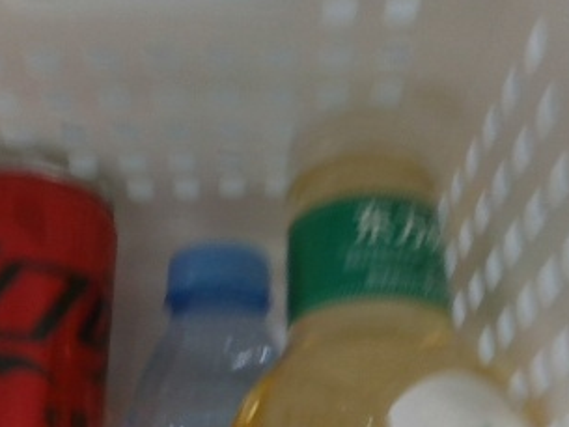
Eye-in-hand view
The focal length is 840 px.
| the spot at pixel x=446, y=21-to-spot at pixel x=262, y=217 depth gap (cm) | 6.3 |
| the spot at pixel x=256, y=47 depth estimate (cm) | 22.7 |
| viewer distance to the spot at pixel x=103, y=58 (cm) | 23.1 |
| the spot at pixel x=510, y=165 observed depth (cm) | 23.5 |
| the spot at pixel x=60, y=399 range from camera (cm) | 23.3 |
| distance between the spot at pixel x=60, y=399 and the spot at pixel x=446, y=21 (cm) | 14.6 |
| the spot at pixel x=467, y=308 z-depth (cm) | 24.3 |
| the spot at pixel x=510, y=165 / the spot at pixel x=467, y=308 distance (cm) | 4.3 |
